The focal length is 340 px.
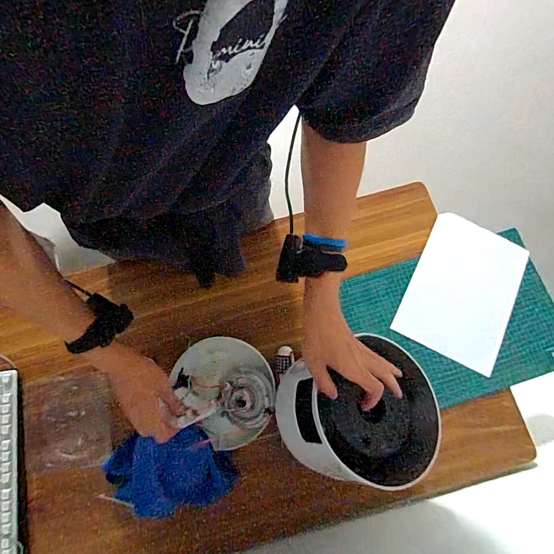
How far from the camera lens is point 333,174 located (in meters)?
0.447

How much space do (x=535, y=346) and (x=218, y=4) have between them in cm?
84.6

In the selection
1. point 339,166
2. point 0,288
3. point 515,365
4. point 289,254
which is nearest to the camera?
point 0,288

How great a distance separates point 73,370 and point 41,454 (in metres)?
0.167

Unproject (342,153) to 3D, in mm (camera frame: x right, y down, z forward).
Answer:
(79, -154, 435)

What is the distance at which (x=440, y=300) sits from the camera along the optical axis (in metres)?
0.797

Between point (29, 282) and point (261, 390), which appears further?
point (261, 390)

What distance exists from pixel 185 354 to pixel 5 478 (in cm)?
41.3

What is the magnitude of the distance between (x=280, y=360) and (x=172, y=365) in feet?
0.688

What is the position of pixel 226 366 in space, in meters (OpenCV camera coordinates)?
(-0.102, 0.175, 0.669)

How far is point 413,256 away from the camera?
78.7 centimetres

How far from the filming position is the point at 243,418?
0.639 meters

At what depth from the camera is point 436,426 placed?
1.779 feet

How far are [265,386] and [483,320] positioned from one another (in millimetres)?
476

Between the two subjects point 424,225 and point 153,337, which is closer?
point 153,337

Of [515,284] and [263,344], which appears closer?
[263,344]

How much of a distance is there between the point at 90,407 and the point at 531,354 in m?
0.902

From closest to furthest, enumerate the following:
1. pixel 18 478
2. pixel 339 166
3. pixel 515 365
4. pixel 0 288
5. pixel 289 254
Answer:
pixel 0 288
pixel 339 166
pixel 289 254
pixel 18 478
pixel 515 365

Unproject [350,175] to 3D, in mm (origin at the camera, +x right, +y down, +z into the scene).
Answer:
(89, -128, 440)

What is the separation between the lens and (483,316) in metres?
0.764

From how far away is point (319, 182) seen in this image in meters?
0.455

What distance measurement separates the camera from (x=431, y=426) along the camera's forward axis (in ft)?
1.780

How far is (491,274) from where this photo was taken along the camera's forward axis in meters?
0.781
